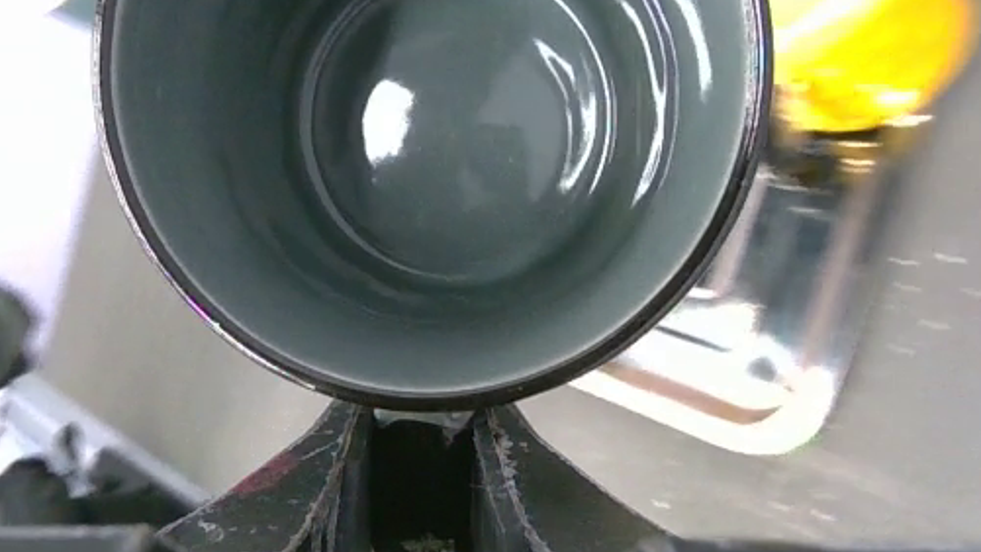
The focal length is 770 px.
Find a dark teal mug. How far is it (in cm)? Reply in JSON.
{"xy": [435, 55], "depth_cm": 13.9}
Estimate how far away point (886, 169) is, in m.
0.344
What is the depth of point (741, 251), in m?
0.381
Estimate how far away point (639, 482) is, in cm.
39.6
